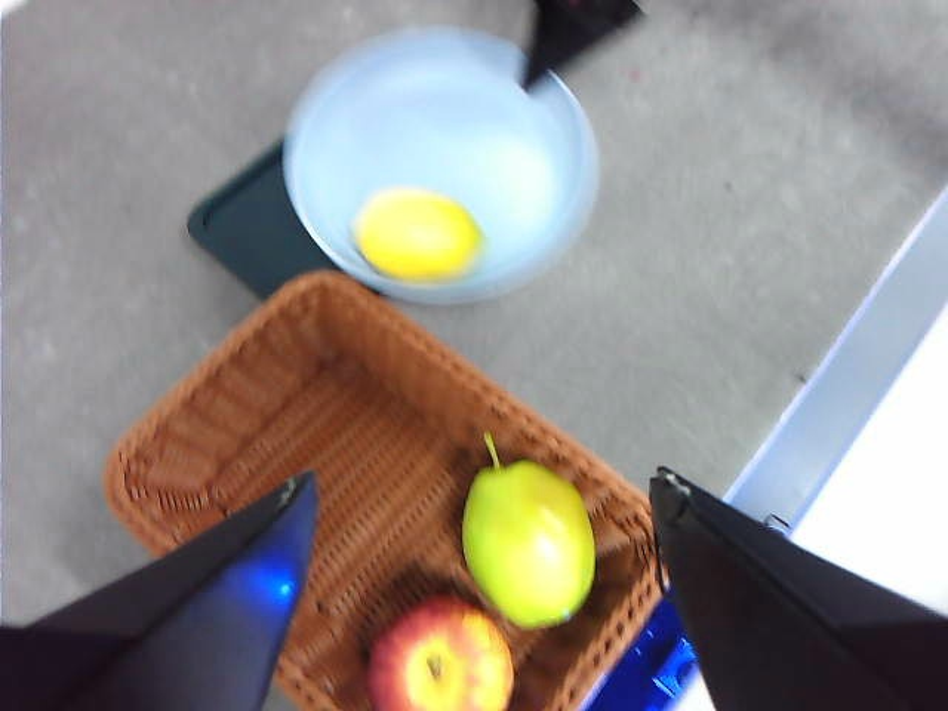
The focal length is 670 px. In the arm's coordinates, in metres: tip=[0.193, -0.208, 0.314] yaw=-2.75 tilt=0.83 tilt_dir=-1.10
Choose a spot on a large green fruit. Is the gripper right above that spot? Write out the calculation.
Large green fruit: pixel (528, 529)
Where the gripper would land: (526, 623)
Gap right in the picture ≈ 0.003 m
Gap up in the picture ≈ 0.043 m
Picture right, in the arm's axes = (cos(yaw), sin(yaw)) = (cos(-2.75), sin(-2.75)) = (-0.924, -0.382)
Picture up, in the arm's axes = (-sin(yaw), cos(yaw)) = (0.382, -0.924)
Move = gap right × picture right + gap up × picture up = 0.003 × (-0.924, -0.382) + 0.043 × (0.382, -0.924) = (0.014, -0.041) m
Target = tip + move = (0.193, -0.208) + (0.014, -0.041) = (0.207, -0.249) m
Distance to move = √(0.014² + (-0.041)²) = 0.043 m
Lined up (within 0.02 m)? 0.043 ≥ 0.02, so no
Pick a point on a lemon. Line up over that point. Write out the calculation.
Lemon: pixel (416, 236)
Where the gripper would land: (526, 623)
Gap right in the picture ≈ -0.067 m
Gap up in the picture ≈ 0.245 m
Picture right, in the arm's axes = (cos(yaw), sin(yaw)) = (cos(-2.75), sin(-2.75)) = (-0.924, -0.382)
Picture up, in the arm's axes = (-sin(yaw), cos(yaw)) = (0.382, -0.924)
Move = gap right × picture right + gap up × picture up = -0.067 × (-0.924, -0.382) + 0.245 × (0.382, -0.924) = (0.155, -0.201) m
Target = tip + move = (0.193, -0.208) + (0.155, -0.201) = (0.348, -0.409) m
Distance to move = √(0.155² + (-0.201)²) = 0.254 m
Lined up to begin with (within 0.02 m)? 0.254 ≥ 0.02, so no
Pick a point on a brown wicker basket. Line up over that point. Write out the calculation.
Brown wicker basket: pixel (331, 385)
Where the gripper would land: (526, 623)
Gap right in the picture ≈ -0.134 m
Gap up in the picture ≈ 0.160 m
Picture right, in the arm's axes = (cos(yaw), sin(yaw)) = (cos(-2.75), sin(-2.75)) = (-0.924, -0.382)
Picture up, in the arm's axes = (-sin(yaw), cos(yaw)) = (0.382, -0.924)
Move = gap right × picture right + gap up × picture up = -0.134 × (-0.924, -0.382) + 0.160 × (0.382, -0.924) = (0.185, -0.097) m
Target = tip + move = (0.193, -0.208) + (0.185, -0.097) = (0.378, -0.305) m
Distance to move = √(0.185² + (-0.097)²) = 0.209 m
Lined up to begin with (within 0.02 m)? 0.209 ≥ 0.02, so no
